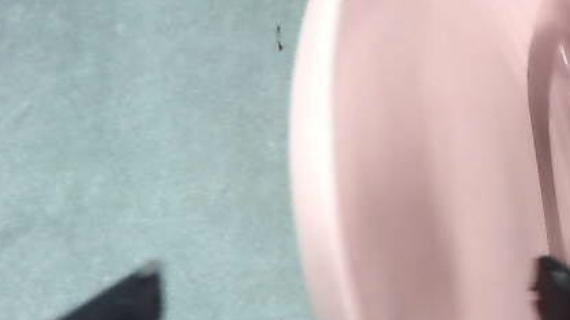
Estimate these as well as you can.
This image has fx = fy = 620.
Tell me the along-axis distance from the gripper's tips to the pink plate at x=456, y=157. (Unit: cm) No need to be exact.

8 cm.

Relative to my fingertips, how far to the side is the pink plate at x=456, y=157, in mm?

Right 34 mm.

